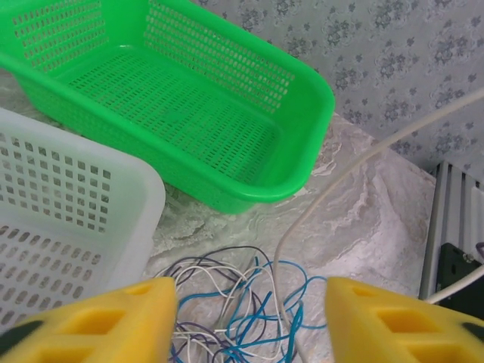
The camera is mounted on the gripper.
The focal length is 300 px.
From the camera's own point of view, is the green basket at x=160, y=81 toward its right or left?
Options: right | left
left
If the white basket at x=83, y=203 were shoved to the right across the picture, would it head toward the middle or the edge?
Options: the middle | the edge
the middle
